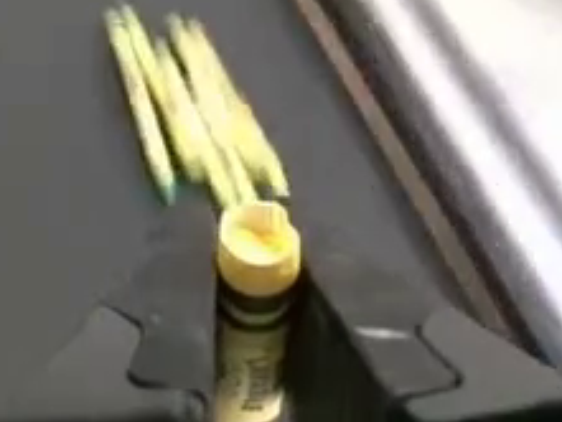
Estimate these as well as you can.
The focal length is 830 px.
depth reading for the yellow crayon seen at (245, 382)	10.2 cm.
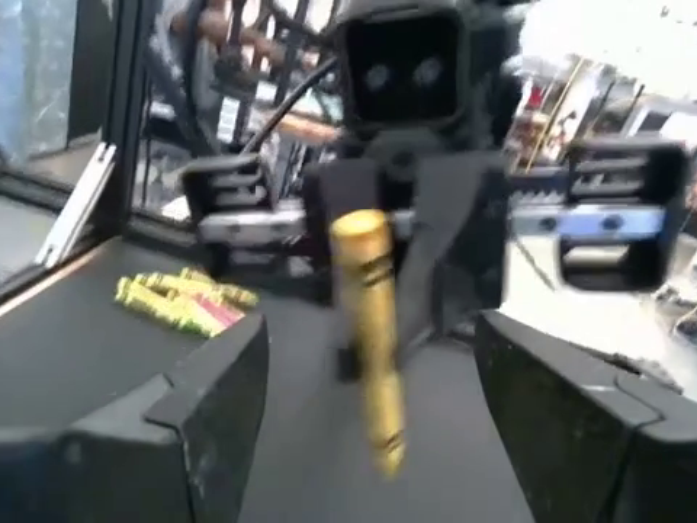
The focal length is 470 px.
depth reading for the crayon seen at (368, 334)	11.5 cm.
